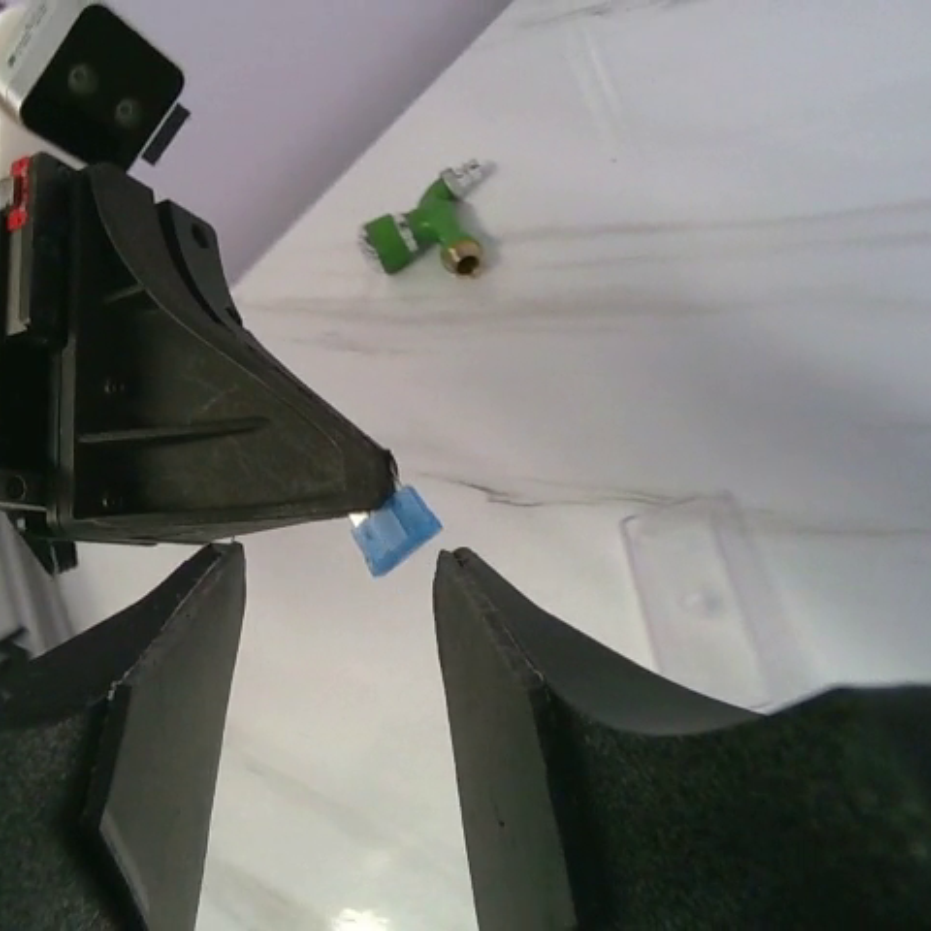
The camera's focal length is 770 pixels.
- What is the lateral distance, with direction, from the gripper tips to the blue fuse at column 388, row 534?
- Right by 13 mm.
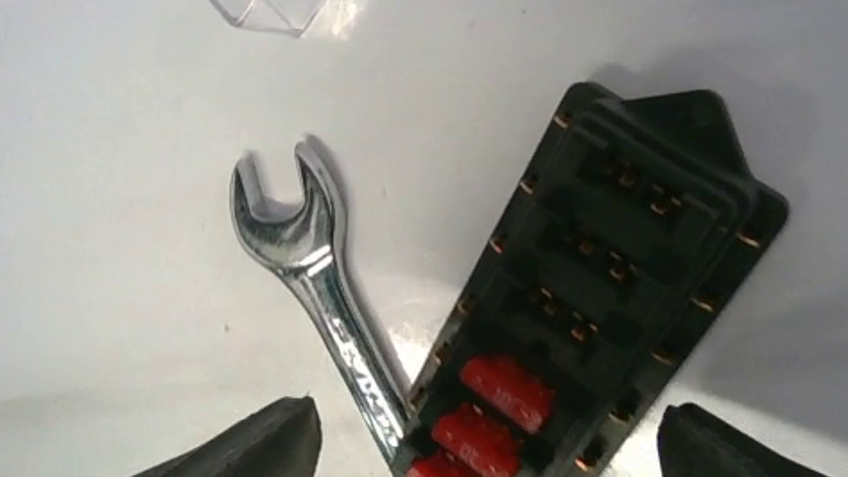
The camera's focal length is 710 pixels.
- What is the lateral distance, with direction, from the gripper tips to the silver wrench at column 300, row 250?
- Left by 49 mm.
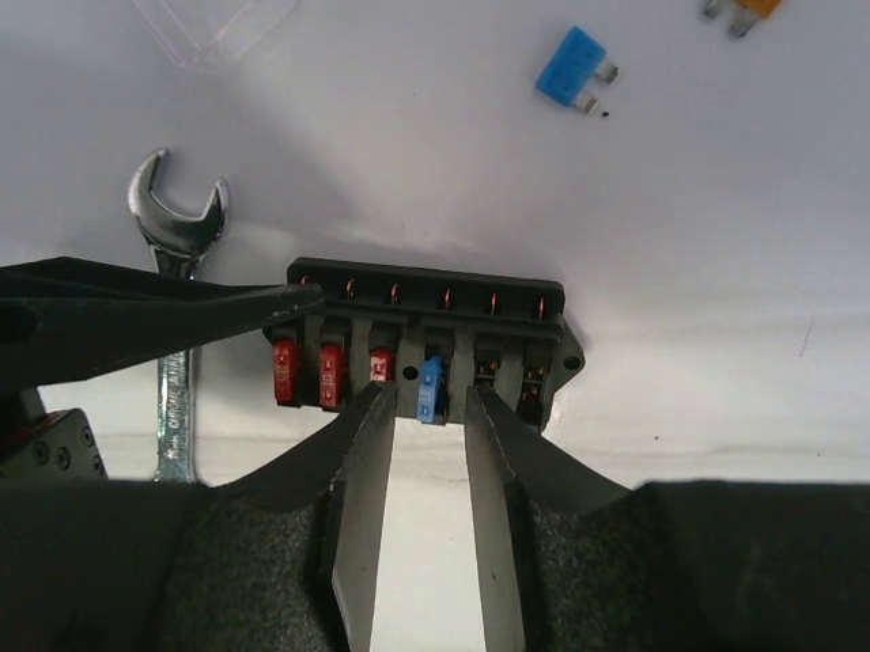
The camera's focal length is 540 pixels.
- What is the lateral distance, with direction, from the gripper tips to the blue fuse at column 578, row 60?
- Right by 45 mm.
